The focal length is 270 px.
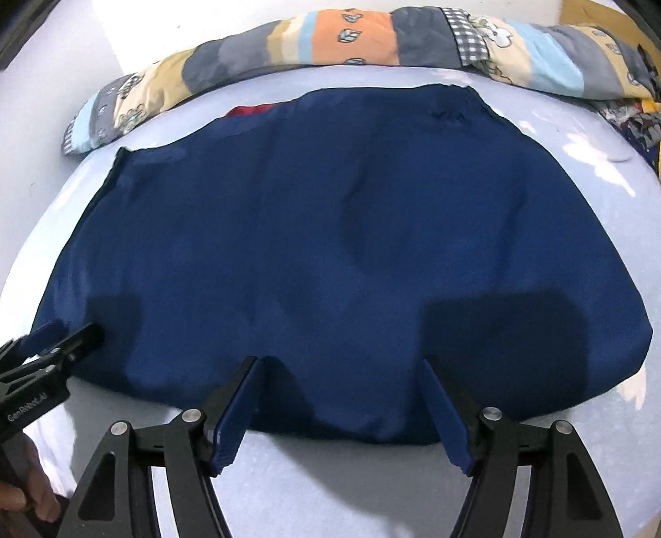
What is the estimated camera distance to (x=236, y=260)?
0.139m

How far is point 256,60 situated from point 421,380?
602 mm

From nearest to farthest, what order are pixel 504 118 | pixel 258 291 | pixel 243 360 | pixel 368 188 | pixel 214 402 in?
pixel 214 402
pixel 243 360
pixel 258 291
pixel 368 188
pixel 504 118

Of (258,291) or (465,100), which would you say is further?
(465,100)

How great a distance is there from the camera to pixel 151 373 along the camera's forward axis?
0.118m

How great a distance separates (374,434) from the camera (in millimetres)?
98

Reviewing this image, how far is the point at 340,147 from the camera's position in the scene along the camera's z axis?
0.600 feet

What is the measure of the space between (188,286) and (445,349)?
0.439ft

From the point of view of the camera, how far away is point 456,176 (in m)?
0.155

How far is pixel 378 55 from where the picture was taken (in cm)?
38.9

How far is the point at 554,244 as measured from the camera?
0.115m

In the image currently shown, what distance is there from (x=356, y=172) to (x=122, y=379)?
196 mm

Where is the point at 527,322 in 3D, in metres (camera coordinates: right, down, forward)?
(0.092, 0.023, 0.101)

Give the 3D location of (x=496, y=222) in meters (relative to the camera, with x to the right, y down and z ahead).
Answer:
(0.093, -0.028, 0.132)

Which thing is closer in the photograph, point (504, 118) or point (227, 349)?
point (227, 349)

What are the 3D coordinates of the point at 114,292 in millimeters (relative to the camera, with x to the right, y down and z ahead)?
(-151, 13, 146)

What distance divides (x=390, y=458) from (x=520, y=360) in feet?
0.243

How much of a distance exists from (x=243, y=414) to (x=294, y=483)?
0.178ft

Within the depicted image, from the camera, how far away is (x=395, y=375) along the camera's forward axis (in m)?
0.103

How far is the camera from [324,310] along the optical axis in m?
0.119

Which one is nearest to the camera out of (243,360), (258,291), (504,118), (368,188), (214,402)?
(214,402)

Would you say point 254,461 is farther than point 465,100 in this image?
No

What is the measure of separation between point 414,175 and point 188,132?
380mm
